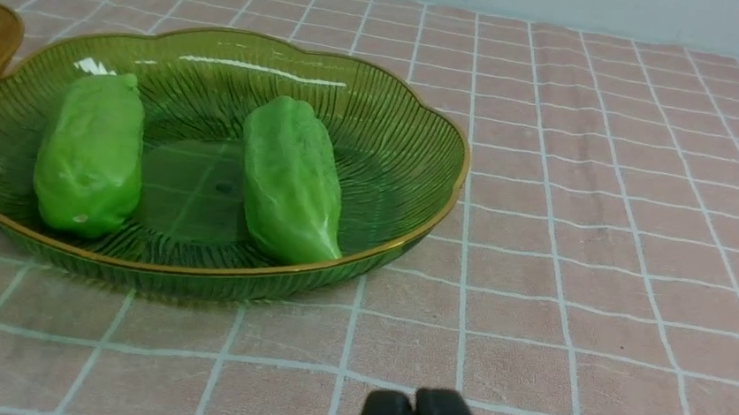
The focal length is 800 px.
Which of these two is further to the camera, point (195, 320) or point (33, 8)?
point (33, 8)

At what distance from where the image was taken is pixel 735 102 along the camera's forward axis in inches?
25.32

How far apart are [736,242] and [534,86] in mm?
209

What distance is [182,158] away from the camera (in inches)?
17.83

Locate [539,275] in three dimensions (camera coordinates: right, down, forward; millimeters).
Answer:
(86, 34, 404)

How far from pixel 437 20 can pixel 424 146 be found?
0.291 m

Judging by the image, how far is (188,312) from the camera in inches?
13.50

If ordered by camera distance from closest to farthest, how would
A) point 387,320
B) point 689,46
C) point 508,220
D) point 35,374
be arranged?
1. point 35,374
2. point 387,320
3. point 508,220
4. point 689,46

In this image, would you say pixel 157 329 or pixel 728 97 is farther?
pixel 728 97

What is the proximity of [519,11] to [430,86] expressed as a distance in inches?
8.17

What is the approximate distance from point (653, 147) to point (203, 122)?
30.1 cm

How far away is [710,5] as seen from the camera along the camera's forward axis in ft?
2.363

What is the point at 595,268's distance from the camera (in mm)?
416

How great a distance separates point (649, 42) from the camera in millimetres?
741

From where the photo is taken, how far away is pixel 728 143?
57.3 centimetres

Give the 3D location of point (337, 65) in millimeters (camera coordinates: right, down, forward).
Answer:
(-20, -87, 494)

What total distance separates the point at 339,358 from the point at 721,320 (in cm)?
19.7

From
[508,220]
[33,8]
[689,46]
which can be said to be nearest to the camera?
[508,220]

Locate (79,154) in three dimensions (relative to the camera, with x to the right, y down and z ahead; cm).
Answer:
(-12.8, -2.3, 35.8)

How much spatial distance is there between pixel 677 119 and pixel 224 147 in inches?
13.43

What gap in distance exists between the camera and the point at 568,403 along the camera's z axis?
328 millimetres

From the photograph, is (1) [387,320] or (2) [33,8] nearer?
(1) [387,320]

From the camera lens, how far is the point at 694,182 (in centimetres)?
51.4
